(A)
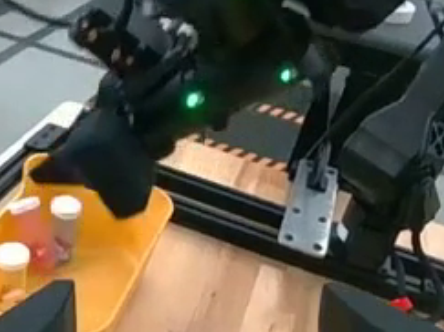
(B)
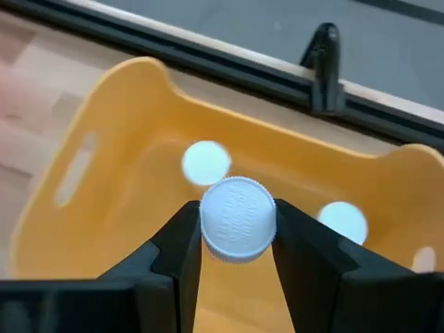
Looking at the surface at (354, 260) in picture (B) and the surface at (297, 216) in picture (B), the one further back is the surface at (297, 216) in picture (B).
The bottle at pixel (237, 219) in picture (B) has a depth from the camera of 3.9 inches.
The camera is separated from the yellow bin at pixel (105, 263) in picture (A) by 21.3 inches.
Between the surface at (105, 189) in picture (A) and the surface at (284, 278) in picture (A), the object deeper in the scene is the surface at (284, 278) in picture (A).
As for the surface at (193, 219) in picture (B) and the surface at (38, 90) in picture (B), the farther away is the surface at (38, 90) in picture (B).
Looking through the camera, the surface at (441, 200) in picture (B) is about 6.3 inches away.
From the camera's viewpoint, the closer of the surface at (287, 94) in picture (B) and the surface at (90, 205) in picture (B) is the surface at (90, 205) in picture (B).
